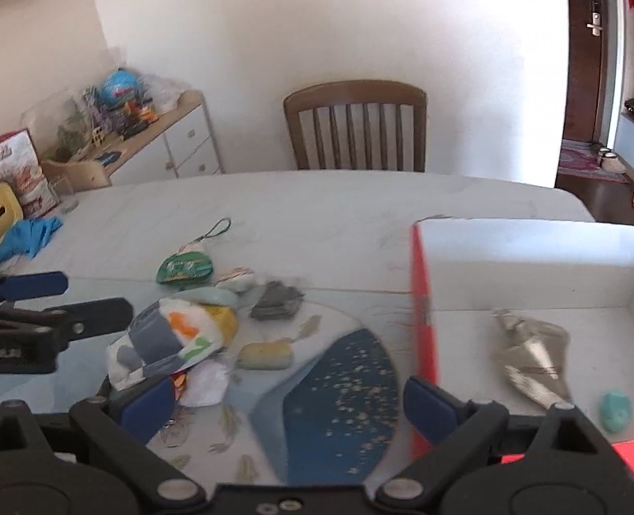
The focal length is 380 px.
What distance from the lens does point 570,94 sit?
228.0 centimetres

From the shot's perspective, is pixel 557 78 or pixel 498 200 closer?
pixel 498 200

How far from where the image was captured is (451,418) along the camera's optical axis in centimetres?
9.6

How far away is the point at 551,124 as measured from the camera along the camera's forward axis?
43.51 inches

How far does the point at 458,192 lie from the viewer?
22.40 inches

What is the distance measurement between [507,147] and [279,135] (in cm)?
82.6

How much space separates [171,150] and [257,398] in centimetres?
98.6

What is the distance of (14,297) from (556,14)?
1.446 m

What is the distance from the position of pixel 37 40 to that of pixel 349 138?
1.120m

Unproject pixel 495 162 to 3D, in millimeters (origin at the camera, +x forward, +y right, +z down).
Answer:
(1246, 645, -353)

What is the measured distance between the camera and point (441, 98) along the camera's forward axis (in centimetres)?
115.4

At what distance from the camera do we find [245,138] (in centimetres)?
137.0

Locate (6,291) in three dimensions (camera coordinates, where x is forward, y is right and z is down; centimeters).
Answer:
(20.3, -21.8, 1.9)

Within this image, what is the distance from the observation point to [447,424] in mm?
98

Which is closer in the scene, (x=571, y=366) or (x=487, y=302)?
(x=571, y=366)

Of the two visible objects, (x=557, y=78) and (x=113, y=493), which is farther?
(x=557, y=78)

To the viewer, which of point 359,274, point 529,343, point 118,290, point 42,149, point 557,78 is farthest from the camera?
point 557,78

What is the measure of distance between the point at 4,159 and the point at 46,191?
0.468ft

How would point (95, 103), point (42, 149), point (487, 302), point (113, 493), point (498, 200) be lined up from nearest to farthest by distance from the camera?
point (113, 493) → point (487, 302) → point (498, 200) → point (42, 149) → point (95, 103)

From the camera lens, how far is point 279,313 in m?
0.397

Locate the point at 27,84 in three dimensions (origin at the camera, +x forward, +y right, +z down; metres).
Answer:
(0.841, -0.876, -0.569)

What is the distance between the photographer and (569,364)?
0.301 m

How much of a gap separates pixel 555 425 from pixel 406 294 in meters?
0.346
